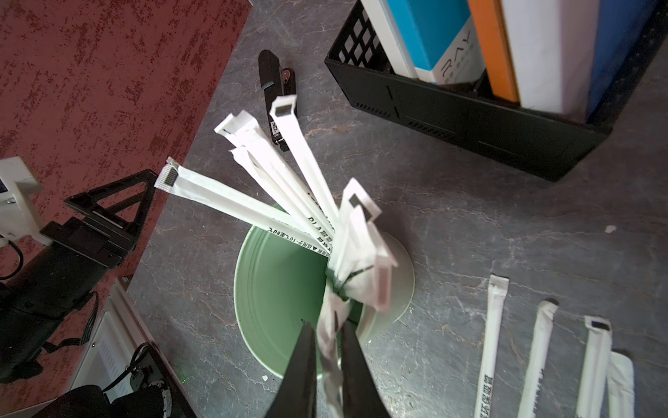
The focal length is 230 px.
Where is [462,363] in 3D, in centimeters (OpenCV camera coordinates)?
(12.7, 14.1, 22.3)

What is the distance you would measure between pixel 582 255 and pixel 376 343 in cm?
20.4

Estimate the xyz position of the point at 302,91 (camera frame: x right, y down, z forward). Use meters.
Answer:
(-0.046, -0.181, 0.402)

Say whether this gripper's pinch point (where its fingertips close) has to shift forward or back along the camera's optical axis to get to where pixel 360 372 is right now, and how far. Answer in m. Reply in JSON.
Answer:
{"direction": "back", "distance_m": 0.025}

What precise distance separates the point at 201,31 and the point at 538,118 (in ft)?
2.119

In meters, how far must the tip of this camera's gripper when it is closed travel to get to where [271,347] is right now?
0.089

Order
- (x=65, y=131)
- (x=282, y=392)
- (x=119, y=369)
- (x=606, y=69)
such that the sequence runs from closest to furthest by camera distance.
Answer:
(x=282, y=392)
(x=606, y=69)
(x=65, y=131)
(x=119, y=369)

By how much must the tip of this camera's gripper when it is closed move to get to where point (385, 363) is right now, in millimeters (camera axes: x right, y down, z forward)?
(59, 109, 158)

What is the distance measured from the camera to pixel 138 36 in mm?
448

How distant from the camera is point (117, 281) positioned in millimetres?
547

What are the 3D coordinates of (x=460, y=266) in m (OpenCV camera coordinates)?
(0.134, 0.060, 0.241)

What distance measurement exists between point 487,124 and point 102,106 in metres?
0.620

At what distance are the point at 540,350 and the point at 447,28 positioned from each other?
258 millimetres

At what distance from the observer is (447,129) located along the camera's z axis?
0.248m

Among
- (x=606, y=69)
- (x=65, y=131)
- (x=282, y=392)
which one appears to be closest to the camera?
(x=282, y=392)

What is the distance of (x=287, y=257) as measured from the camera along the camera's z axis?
0.213 m

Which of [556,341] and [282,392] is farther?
[556,341]

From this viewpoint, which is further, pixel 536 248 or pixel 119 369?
pixel 119 369

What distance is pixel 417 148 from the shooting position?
0.947 ft

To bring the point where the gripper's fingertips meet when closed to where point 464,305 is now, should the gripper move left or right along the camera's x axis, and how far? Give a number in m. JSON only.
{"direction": "right", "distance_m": 0.133}

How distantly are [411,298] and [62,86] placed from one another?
622 millimetres

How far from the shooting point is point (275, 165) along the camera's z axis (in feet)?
0.425

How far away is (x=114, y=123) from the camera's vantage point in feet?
1.509

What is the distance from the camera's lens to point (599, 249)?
198 mm

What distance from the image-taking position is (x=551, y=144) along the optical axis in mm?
180

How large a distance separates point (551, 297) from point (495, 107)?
162mm
